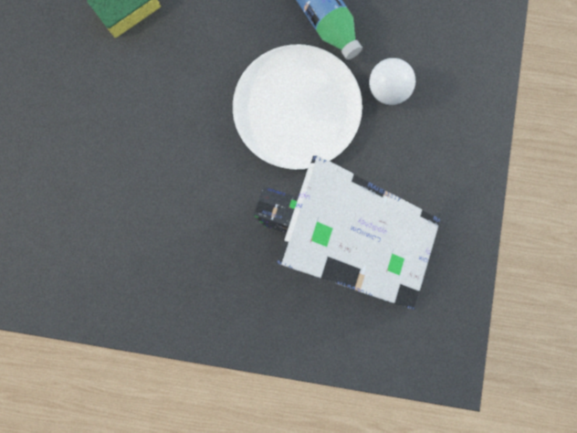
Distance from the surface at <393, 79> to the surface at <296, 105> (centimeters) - 16.2 centimeters
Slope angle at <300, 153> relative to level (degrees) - 2°
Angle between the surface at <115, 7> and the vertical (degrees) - 90°
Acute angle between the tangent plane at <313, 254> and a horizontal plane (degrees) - 39°
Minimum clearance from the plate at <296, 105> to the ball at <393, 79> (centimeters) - 1.8 centimeters
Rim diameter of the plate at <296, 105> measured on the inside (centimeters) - 19.9 centimeters
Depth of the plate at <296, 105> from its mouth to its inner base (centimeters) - 1.7 centimeters
